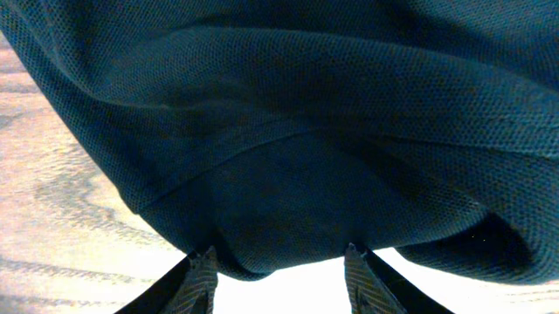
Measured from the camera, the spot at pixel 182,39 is 0.085 m away.
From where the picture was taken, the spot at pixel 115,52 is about 0.088 m away.
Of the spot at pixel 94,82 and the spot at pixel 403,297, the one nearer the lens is the spot at pixel 403,297.
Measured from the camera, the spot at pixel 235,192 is 0.104 m away.
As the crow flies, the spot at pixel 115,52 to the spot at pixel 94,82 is 0.012 m.
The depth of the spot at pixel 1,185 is 0.115 m.
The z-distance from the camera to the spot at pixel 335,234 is 0.101 m.
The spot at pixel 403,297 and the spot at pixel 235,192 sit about 0.064 m from each other.
